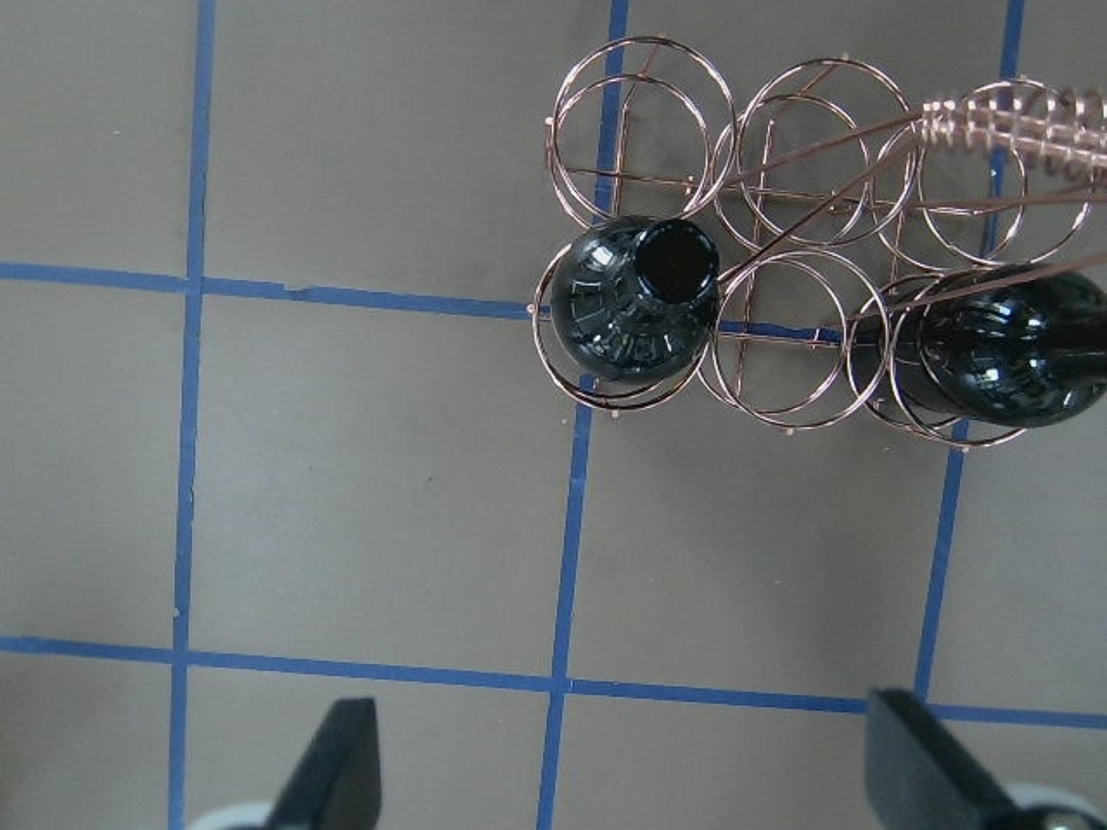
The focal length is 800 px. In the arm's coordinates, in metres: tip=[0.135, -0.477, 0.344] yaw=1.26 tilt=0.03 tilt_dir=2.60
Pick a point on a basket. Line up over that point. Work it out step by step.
Basket: pixel (1012, 121)
Spot straight below the gripper: (575, 471)
Gap right in the image: about 0.088 m
Gap up in the image: about 0.121 m
Image right, in the arm's axes = (cos(yaw), sin(yaw)) = (cos(1.26), sin(1.26)) = (0.306, 0.952)
Image up, in the arm's axes = (-sin(yaw), cos(yaw)) = (-0.952, 0.306)
Move = gap right * image right + gap up * image up = 0.088 * (0.306, 0.952) + 0.121 * (-0.952, 0.306) = (-0.088, 0.121) m
Goal = tip + move = (0.135, -0.477) + (-0.088, 0.121) = (0.047, -0.356) m
Distance to move = sqrt((-0.088)^2 + 0.121^2) = 0.150 m
Lined up before the move (within 0.02 m)? 0.150 >= 0.02, so no
